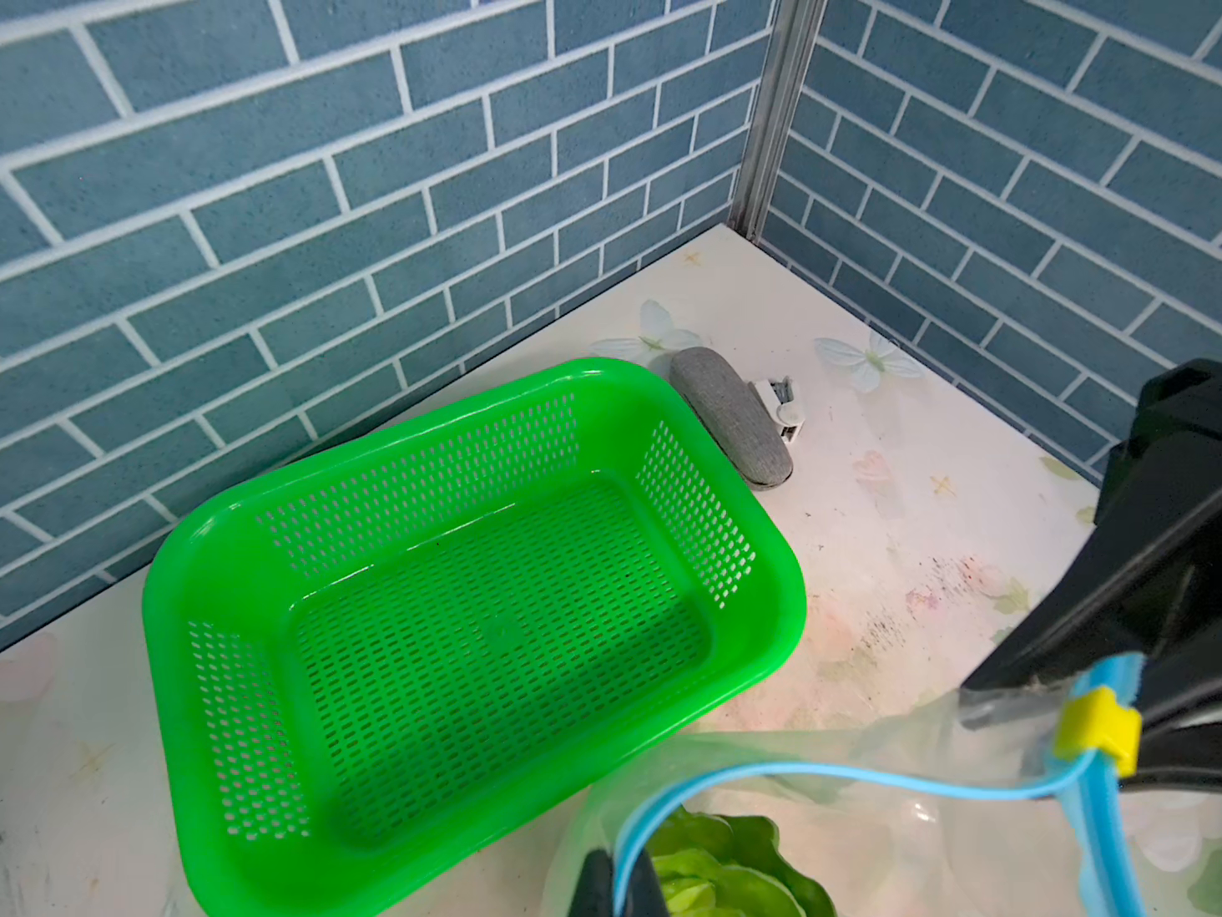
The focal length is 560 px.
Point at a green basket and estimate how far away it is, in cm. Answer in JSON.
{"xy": [470, 603], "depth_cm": 43.8}
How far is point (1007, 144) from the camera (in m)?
0.49
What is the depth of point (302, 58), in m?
0.32
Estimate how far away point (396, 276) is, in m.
0.45
